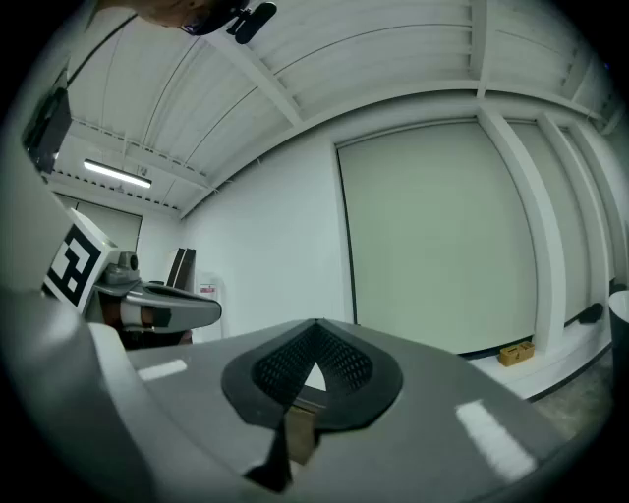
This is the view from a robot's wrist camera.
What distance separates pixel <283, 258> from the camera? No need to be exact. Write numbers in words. one hundred twenty centimetres
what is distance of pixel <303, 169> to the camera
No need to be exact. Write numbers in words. one hundred twenty-four centimetres
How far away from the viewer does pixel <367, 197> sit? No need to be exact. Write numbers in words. one hundred twelve centimetres
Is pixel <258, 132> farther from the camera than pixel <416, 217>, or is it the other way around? pixel <258, 132>
